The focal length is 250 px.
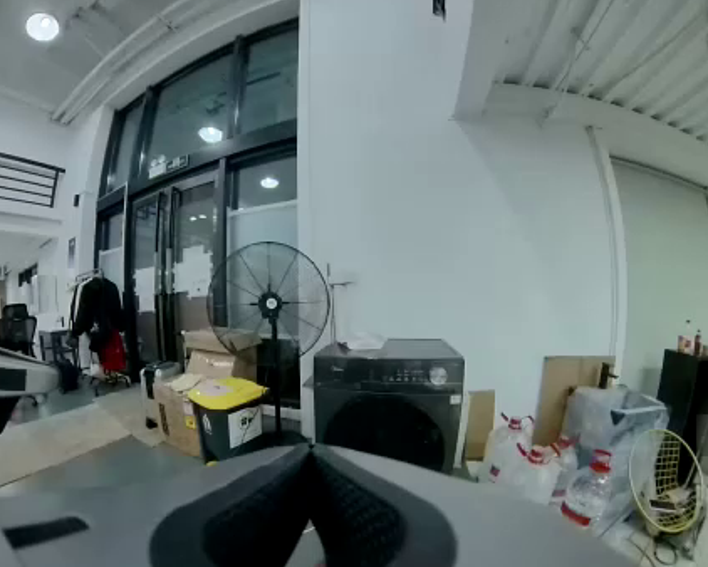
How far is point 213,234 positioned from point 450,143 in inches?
89.89

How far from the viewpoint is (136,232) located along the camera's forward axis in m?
2.67

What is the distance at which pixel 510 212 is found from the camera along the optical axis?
1655 mm

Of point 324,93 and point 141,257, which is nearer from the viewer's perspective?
point 324,93

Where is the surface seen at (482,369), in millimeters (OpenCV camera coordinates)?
(890, 560, 1612)

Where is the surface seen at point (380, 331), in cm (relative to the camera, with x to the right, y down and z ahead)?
(18.3, 32.6, 173.7)

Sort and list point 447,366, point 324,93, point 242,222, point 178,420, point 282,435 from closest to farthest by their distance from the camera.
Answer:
point 447,366
point 178,420
point 282,435
point 324,93
point 242,222

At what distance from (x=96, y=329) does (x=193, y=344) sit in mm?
1615

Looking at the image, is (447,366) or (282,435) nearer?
(447,366)

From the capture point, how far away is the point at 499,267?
1.64 metres

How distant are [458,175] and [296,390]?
7.196 feet

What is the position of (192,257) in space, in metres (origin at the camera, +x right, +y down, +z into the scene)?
(-1.741, -0.332, 2.431)

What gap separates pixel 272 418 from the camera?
6.558ft

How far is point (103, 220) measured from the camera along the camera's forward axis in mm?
2911

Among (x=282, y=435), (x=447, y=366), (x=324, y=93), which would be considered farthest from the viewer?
(x=324, y=93)

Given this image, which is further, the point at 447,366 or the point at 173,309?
the point at 173,309

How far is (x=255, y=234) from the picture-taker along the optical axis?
234.2cm

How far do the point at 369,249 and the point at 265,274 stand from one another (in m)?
0.74

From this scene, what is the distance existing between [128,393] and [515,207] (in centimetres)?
422.6

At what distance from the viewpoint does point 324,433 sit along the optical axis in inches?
37.59

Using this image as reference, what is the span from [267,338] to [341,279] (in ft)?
3.01

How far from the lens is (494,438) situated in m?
1.27

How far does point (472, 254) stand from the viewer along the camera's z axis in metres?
1.68
